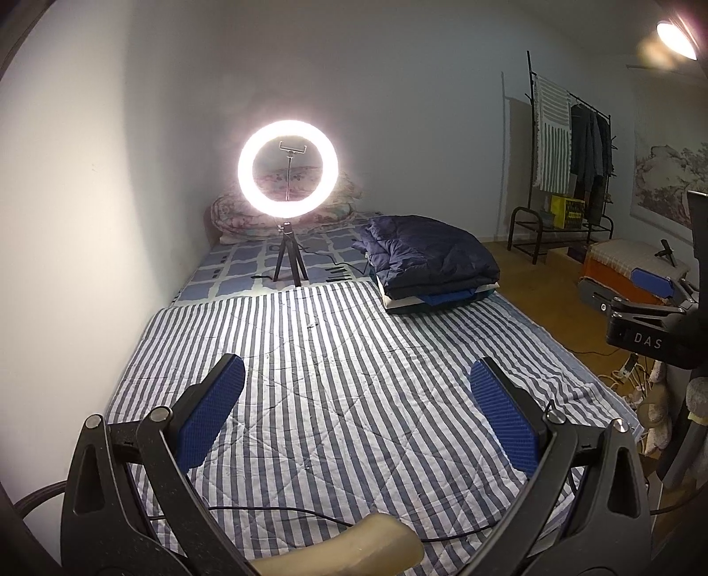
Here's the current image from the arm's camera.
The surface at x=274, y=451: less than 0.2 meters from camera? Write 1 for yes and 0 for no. 0
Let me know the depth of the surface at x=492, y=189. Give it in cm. about 211.5 centimeters
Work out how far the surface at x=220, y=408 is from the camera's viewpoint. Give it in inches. about 3.1 inches
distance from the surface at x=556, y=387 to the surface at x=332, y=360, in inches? about 16.7 inches
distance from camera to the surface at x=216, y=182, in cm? about 137.7 centimeters
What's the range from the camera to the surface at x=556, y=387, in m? about 0.358 meters
